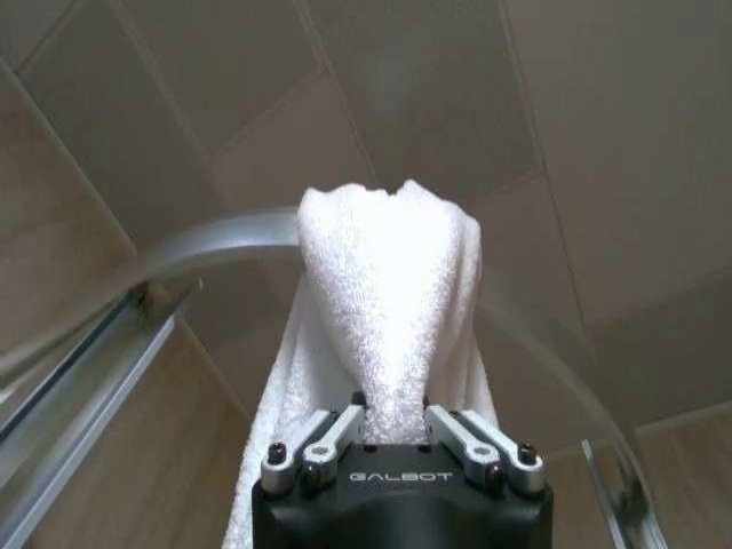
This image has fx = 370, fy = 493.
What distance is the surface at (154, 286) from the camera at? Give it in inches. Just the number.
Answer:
18.0
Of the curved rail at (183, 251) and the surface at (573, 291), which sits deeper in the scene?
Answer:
surface at (573, 291)
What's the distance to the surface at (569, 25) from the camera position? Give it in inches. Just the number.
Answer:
23.9
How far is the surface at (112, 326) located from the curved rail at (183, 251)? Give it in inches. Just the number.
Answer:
3.8
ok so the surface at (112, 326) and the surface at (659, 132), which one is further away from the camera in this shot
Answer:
surface at (659, 132)
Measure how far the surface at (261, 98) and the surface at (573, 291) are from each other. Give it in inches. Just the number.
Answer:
27.5
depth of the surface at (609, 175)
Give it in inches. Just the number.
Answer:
27.2
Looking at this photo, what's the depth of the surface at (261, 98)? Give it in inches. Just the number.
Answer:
28.0
